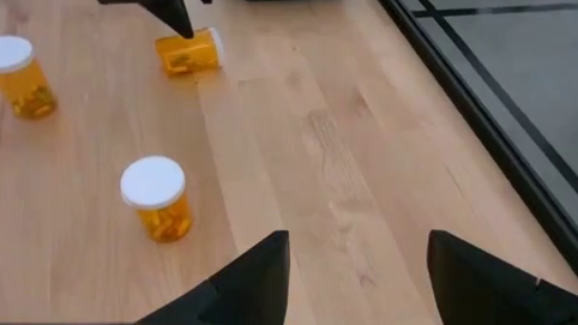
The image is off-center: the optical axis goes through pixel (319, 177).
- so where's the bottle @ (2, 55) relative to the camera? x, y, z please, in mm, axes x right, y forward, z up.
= (-278, 335, 107)
